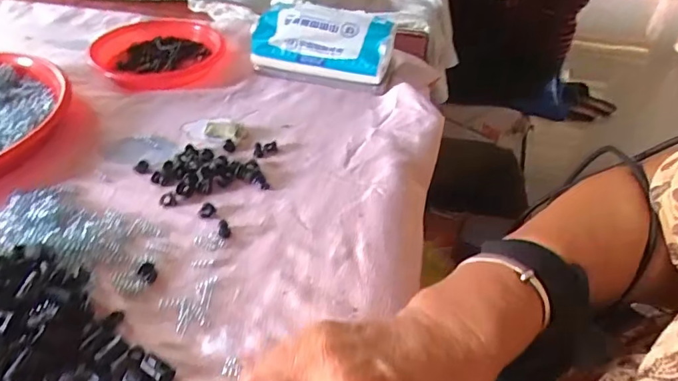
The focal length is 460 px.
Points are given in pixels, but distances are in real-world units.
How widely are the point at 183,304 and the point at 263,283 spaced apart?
0.06 m

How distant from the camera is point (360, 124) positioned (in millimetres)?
496

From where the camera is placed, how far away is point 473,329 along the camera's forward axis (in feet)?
0.80

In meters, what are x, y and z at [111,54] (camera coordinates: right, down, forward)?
(-0.307, -0.184, 0.591)

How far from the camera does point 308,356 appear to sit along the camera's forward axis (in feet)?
0.74

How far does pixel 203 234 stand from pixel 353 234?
0.391ft

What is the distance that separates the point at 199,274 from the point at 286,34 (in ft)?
1.09

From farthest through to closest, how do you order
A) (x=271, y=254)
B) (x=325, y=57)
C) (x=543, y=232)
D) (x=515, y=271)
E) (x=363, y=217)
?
(x=325, y=57)
(x=363, y=217)
(x=271, y=254)
(x=543, y=232)
(x=515, y=271)

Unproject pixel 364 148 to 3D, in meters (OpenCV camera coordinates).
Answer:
(0.024, -0.041, 0.455)

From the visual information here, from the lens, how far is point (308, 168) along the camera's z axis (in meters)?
0.43

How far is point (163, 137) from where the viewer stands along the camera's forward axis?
0.45 m

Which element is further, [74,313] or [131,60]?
[131,60]

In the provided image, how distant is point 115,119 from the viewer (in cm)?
46.4

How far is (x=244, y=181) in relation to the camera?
1.338 feet

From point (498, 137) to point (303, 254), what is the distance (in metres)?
0.88

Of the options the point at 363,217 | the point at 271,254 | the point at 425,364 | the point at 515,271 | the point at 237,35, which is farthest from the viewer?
the point at 237,35

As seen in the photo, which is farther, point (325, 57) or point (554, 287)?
point (325, 57)

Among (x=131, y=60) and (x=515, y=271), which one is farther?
(x=131, y=60)

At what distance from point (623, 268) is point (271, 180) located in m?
0.27

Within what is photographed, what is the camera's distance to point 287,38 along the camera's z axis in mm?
544

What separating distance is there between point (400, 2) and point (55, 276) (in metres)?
0.68

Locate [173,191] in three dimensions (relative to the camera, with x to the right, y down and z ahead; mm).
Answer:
(-145, 1, 389)

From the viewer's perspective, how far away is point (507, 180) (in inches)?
44.64
